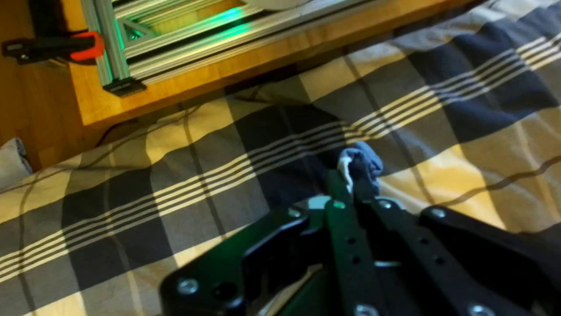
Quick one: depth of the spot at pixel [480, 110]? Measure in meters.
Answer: 0.455 m
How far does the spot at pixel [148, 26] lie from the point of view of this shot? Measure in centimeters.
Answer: 41.4 cm
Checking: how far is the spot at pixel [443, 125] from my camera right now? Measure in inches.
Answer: 18.1 in
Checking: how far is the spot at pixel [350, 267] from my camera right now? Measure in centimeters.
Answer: 8.5 cm
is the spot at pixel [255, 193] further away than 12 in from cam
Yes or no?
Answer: Yes
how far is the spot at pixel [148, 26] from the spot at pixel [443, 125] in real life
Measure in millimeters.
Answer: 423 mm
